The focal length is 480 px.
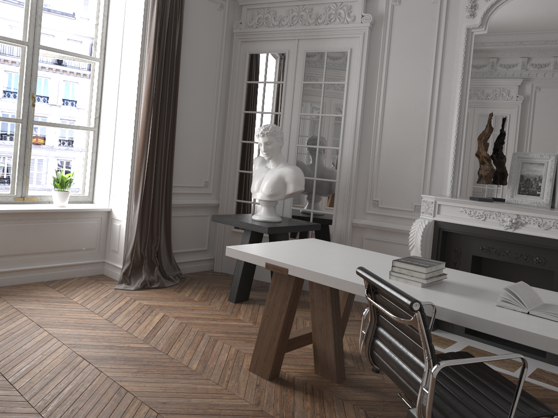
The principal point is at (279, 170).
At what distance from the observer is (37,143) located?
7.37 m

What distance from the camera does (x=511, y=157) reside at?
159 inches

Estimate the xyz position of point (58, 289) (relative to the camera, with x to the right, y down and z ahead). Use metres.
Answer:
(-1.98, 1.07, 4.33)

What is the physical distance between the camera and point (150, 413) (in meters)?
2.42

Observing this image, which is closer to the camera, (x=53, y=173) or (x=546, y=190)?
(x=546, y=190)

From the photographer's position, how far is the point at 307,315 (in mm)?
4199

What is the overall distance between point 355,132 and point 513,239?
5.81ft

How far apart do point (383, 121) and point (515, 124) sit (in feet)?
3.91

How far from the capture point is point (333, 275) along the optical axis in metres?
2.53

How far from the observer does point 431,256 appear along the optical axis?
13.4ft

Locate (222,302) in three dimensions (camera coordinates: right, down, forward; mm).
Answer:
(-515, 1203, 4355)

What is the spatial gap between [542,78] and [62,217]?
4444 mm

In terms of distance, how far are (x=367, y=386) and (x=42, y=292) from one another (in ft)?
9.55

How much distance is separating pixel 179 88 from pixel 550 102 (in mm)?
3459

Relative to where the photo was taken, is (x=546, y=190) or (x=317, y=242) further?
(x=546, y=190)

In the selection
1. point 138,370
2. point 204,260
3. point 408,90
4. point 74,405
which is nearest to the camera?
point 74,405

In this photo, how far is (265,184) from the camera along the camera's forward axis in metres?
4.46

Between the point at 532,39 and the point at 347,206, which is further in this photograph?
the point at 347,206

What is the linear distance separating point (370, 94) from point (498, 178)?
145cm

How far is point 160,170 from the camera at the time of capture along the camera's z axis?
4.78m

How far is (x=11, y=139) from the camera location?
7151 millimetres

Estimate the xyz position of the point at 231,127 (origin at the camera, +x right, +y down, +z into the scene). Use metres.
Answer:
(-0.54, -0.49, 5.45)

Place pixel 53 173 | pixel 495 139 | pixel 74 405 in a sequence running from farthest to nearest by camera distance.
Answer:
pixel 53 173
pixel 495 139
pixel 74 405
